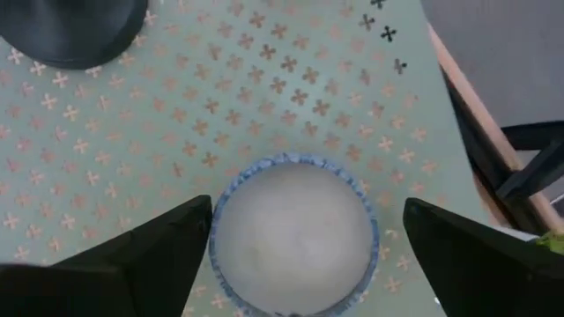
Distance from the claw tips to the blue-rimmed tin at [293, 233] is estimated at 1.2 centimeters.
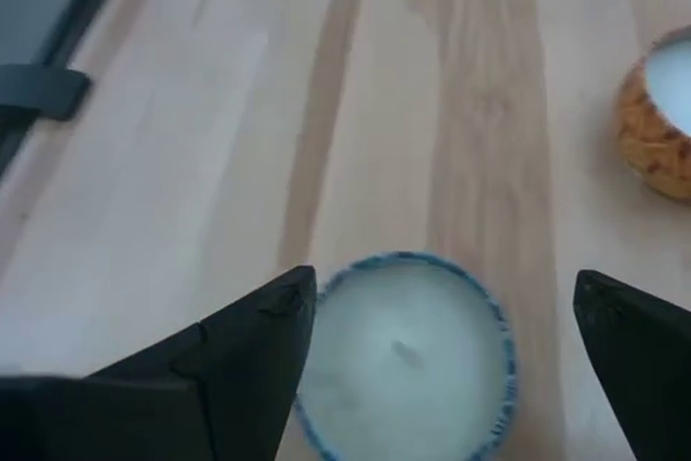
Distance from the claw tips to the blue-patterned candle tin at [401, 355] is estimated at 2.7 centimeters.
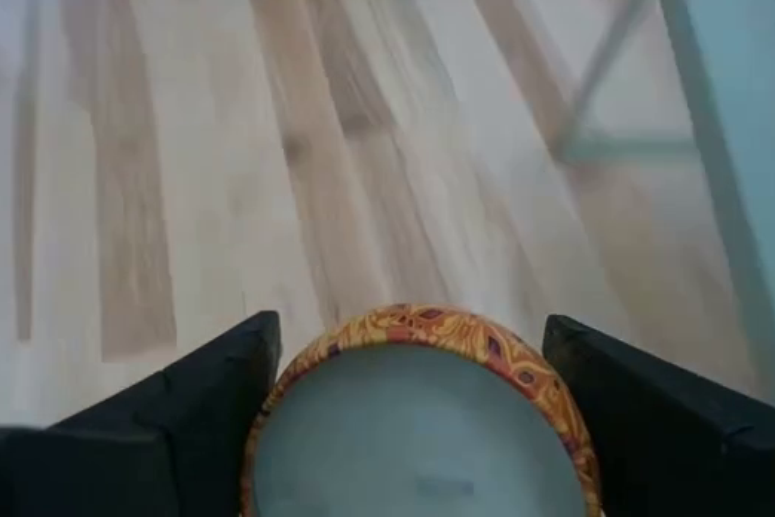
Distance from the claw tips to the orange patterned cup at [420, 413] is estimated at 3.2 centimeters.
